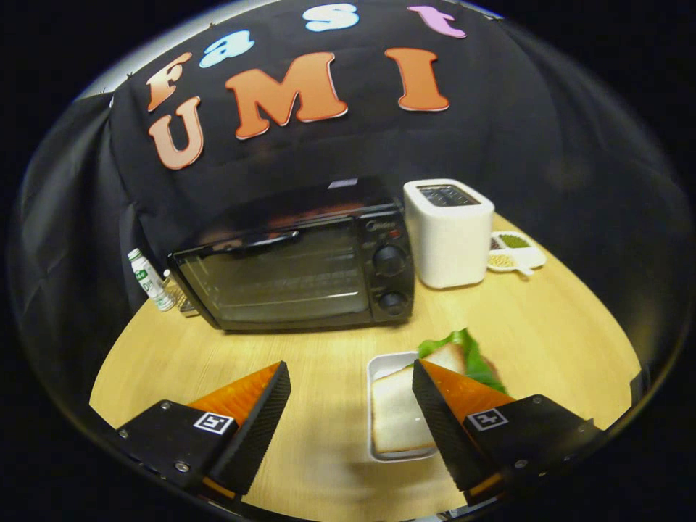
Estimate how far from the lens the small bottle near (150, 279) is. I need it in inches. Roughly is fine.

17 in

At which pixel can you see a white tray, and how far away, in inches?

(388, 362), 10 in

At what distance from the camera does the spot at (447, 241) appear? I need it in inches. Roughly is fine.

13 in

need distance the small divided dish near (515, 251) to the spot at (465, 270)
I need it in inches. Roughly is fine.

6 in

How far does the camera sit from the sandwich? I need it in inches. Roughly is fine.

7 in

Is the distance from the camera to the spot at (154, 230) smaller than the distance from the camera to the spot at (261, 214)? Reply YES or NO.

NO

